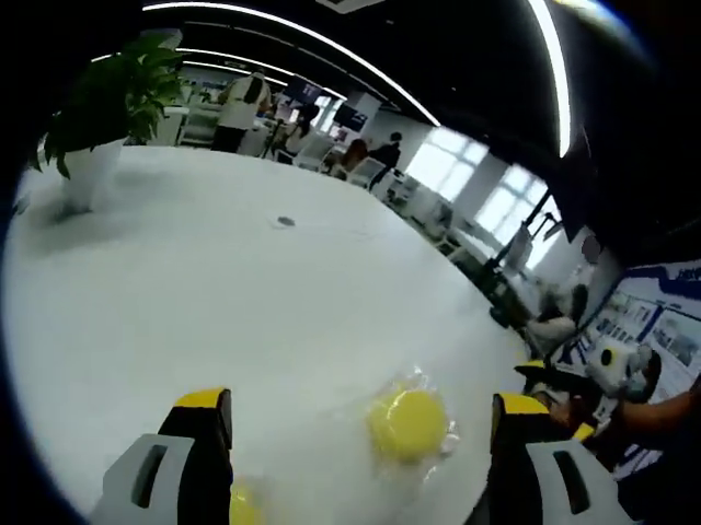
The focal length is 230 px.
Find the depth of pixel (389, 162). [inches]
Approx. 120.6 in
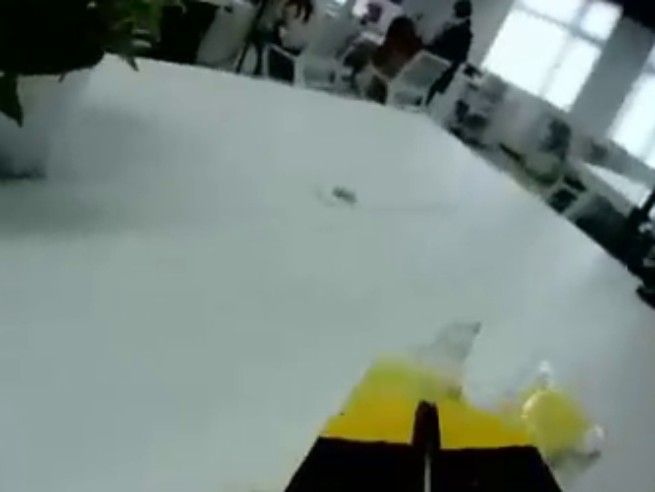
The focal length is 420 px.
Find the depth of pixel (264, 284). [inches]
Approx. 16.9 in
